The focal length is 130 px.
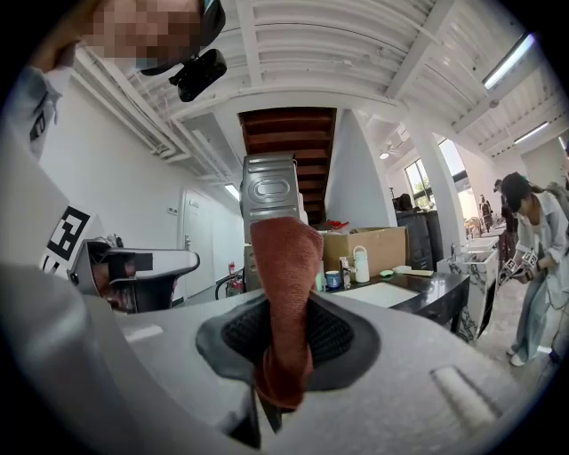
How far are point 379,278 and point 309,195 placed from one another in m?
2.070

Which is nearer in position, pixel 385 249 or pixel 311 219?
pixel 385 249

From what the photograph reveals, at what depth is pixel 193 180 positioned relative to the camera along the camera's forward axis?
7.888ft

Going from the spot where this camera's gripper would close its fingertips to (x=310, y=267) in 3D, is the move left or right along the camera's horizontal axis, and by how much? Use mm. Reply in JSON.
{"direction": "right", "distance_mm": 24}

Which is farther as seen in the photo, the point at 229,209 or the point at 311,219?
the point at 229,209

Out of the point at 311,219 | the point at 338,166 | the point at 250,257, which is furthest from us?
the point at 311,219

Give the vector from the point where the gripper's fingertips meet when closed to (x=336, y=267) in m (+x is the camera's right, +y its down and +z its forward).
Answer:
(0.376, 0.279, 0.857)

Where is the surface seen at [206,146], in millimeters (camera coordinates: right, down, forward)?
(-1188, -1132, 1628)

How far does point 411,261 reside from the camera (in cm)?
81.7

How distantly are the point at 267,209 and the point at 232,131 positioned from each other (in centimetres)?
134.2

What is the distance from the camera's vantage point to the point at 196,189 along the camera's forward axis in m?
2.525

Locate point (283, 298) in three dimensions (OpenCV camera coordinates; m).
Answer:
(-0.003, 0.050, 0.083)

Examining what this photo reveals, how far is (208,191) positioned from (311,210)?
252.1 centimetres

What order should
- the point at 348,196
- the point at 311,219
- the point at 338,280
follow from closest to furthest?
the point at 338,280
the point at 348,196
the point at 311,219

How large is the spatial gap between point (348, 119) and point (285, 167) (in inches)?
47.77

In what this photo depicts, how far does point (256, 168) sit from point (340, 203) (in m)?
1.502

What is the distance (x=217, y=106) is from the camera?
3.677 feet

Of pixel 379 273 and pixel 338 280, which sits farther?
pixel 379 273

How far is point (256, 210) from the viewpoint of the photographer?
1.106 meters

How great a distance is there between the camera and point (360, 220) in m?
1.555

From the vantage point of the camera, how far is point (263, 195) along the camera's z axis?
112.7 centimetres

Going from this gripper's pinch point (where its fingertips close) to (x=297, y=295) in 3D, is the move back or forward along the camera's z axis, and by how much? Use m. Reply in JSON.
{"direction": "back", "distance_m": 0.022}

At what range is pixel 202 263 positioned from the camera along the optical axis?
8.150 feet

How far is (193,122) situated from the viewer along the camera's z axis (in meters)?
1.400

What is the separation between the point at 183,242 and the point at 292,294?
8.831 ft

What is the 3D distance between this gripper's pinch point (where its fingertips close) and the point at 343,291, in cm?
67.5

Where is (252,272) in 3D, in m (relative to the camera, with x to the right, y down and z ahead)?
(-0.290, 0.396, 1.028)
